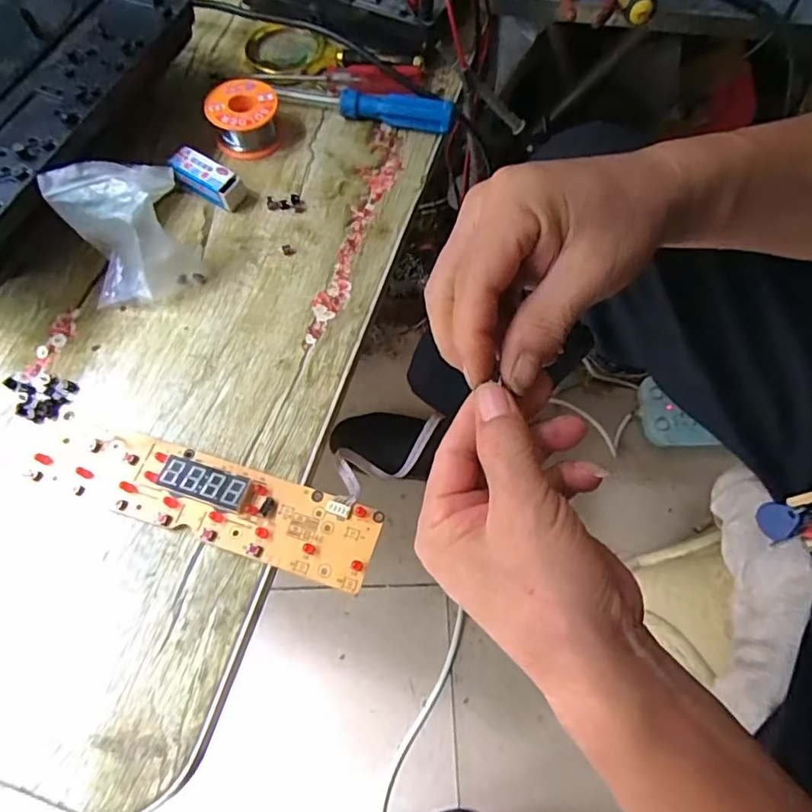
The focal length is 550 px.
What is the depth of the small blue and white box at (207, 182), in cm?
40.1
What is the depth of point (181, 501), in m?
0.307
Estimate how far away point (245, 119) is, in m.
0.408
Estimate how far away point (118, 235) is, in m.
0.320
